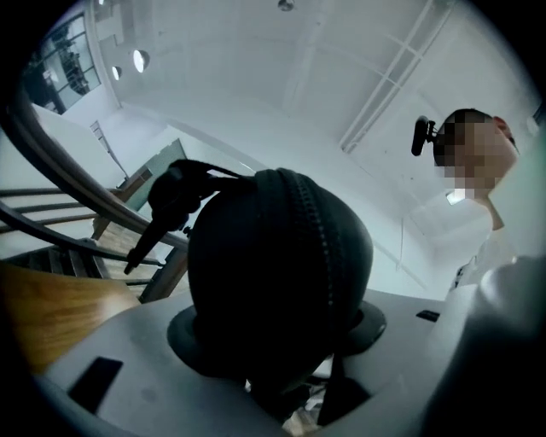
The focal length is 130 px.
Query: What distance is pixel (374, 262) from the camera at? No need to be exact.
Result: 1.3 metres
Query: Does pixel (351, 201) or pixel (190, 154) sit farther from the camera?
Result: pixel (190, 154)
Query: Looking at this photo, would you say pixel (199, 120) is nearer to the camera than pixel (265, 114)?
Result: yes
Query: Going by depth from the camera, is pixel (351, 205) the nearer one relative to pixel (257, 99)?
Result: yes
